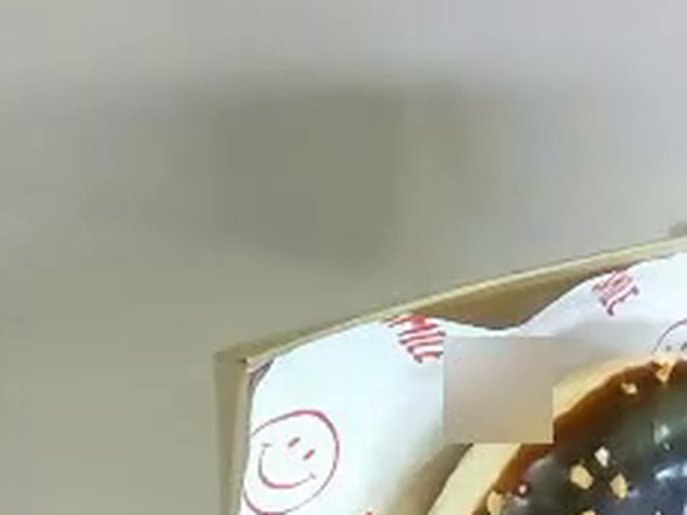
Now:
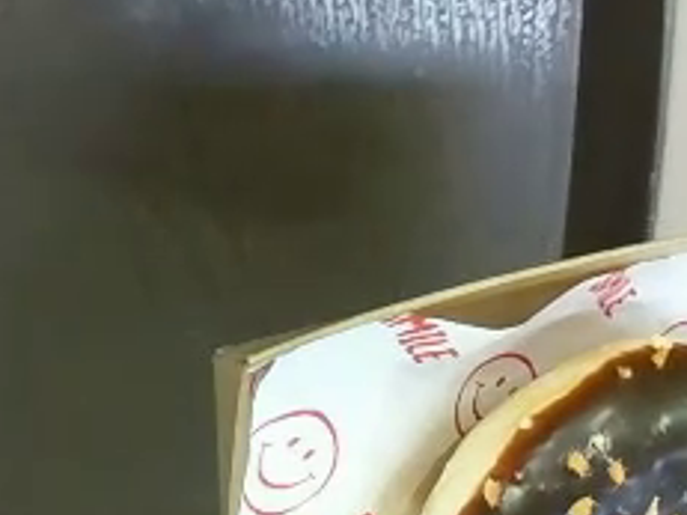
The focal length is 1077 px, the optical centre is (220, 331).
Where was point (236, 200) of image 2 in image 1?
out of view
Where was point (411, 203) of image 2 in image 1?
out of view
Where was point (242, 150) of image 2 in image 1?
out of view
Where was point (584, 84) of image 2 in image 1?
out of view
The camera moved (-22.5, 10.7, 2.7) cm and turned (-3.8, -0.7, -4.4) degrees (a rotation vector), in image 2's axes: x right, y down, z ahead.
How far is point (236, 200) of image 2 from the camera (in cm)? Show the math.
Same point in image 1: out of view, so can't triangulate
Depth ≈ 30.8 cm
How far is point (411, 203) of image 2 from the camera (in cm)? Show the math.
Same point in image 1: out of view, so can't triangulate
Depth ≈ 30.9 cm
